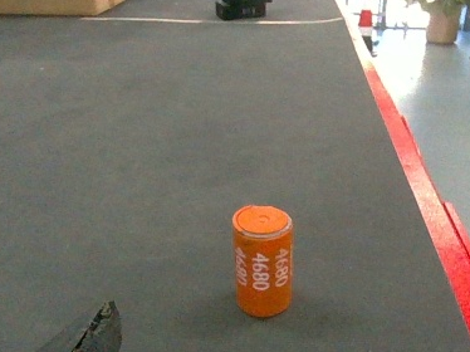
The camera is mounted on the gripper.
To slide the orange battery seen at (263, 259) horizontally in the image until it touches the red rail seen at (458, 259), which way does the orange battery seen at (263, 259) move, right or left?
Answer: right
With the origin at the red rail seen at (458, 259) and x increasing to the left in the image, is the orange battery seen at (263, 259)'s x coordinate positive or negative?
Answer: positive
